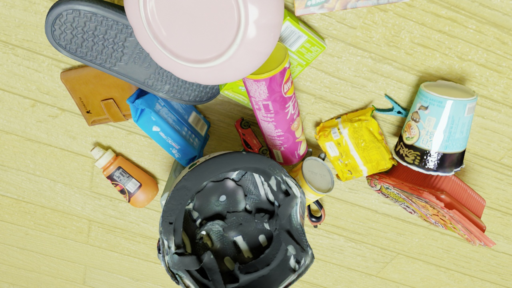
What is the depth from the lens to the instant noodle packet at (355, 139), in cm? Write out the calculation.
Edge pixels: (342, 115), (366, 176)
True size across the line of sight ≈ 11.4 cm
Size in the image = √((366 − 342)² + (176 − 115)²) = 66 px
Focal length ≈ 370 px
Depth = focal length × true size / size in the image = 370 × 11.4 / 66 = 63.9 cm
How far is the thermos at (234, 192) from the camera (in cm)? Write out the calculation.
Edge pixels: (236, 151), (236, 244)
True size across the line of sight ≈ 18.2 cm
Size in the image = 244 − 151 = 93 px
Depth = focal length × true size / size in the image = 370 × 18.2 / 93 = 72.4 cm
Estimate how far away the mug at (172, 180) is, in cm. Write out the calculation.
Edge pixels: (183, 165), (160, 206)
True size across the line of sight ≈ 8.7 cm
Size in the image = √((183 − 160)² + (206 − 165)²) = 47 px
Depth = focal length × true size / size in the image = 370 × 8.7 / 47 = 68.5 cm
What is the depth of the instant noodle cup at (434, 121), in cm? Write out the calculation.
Edge pixels: (445, 80), (424, 173)
True size across the line of sight ≈ 14.7 cm
Size in the image = √((445 − 424)² + (173 − 80)²) = 95 px
Depth = focal length × true size / size in the image = 370 × 14.7 / 95 = 57.3 cm
